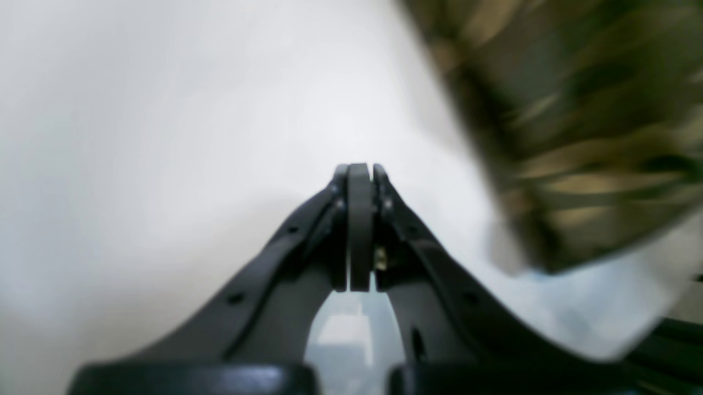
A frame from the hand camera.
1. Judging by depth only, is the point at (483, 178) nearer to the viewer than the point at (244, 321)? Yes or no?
No.
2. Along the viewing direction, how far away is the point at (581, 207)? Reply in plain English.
That's 14.3 cm.
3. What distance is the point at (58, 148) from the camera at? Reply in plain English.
I'd say 13.5 cm.
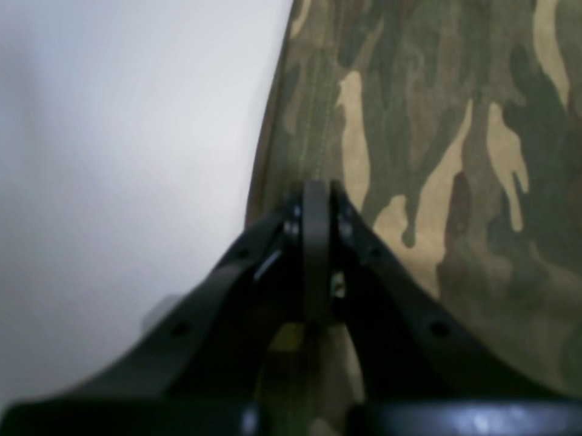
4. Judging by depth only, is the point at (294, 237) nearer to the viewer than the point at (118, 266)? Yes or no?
Yes.
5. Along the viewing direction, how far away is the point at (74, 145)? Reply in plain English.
That's 13.1 cm.
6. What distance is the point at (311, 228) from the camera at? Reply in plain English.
I'd say 9.7 cm.
